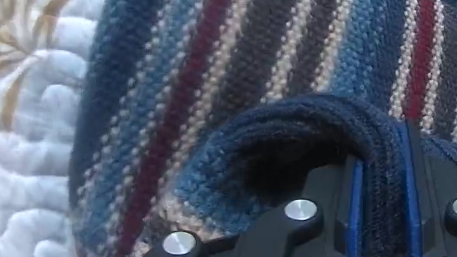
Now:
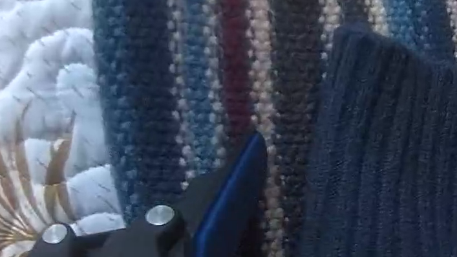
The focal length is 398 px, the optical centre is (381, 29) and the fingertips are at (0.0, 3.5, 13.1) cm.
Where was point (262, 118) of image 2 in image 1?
[229, 30]
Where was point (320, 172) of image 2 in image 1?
[255, 86]
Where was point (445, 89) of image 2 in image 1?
[379, 78]
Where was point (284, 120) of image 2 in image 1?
[244, 41]
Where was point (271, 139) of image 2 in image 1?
[229, 49]
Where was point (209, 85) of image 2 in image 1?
out of view
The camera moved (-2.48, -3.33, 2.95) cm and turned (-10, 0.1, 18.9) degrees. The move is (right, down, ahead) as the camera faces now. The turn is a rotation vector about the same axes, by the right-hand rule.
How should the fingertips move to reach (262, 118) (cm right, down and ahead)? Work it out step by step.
Same point in image 1: (229, 30)
Lens distortion: small
Without the rotation = (229, 30) rotated by (10, -0.1, -18.9) degrees = (225, 11)
Disparity in y = 11 − 118 = -107 px
Pixels from centre = 11 − 29 = -18 px
Depth = (focal length × move down − pixels from centre × move ahead) / disparity = (398 × (-3.33) − (-18) × 2.95) / (-107) = (-1325.34 − (-53.1)) / (-107) = -1272.24 / (-107) = 11.9 cm
Right of the camera ≈ -3.8 cm
Down from the camera ≈ 2.8 cm
Offset = (right, down, depth) − fingertips = (-3.8, 2.8, 11.9) − (0.0, 3.5, 13.1) = (-3.8, -0.7, -1.2) cm
Between the fingers? maybe
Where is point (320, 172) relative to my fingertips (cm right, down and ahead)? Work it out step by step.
Same point in image 1: (255, 86)
Lens distortion: small
Without the rotation = (255, 86) rotated by (10, -0.1, -18.9) degrees = (270, 54)
Disparity in y = 54 − 172 = -118 px
Pixels from centre = 54 − 29 = 25 px
Depth = (focal length × move down − pixels from centre × move ahead) / disparity = (398 × (-3.33) − 25 × 2.95) / (-118) = (-1325.34 − 73.75) / (-118) = -1399.09 / (-118) = 11.9 cm
Right of the camera ≈ -1.9 cm
Down from the camera ≈ 4.5 cm
Offset = (right, down, depth) − fingertips = (-1.9, 4.5, 11.9) − (0.0, 3.5, 13.1) = (-1.9, 1.0, -1.2) cm
Between the fingers? yes
